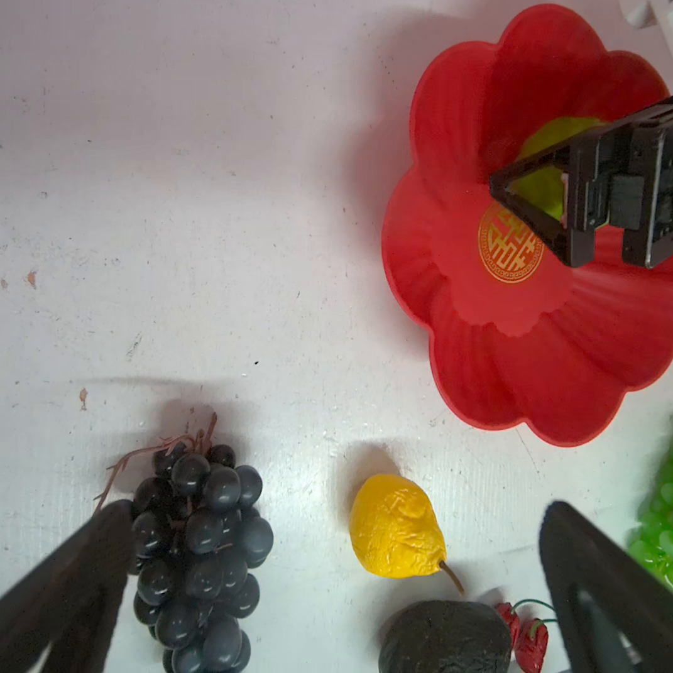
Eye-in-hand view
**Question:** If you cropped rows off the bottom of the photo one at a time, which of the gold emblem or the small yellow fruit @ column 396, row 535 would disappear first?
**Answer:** the small yellow fruit

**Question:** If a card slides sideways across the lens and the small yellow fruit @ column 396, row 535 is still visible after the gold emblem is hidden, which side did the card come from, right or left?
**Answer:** right

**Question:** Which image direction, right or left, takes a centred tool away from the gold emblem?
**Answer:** left

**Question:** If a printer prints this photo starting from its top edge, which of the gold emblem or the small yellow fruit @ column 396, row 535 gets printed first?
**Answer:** the gold emblem

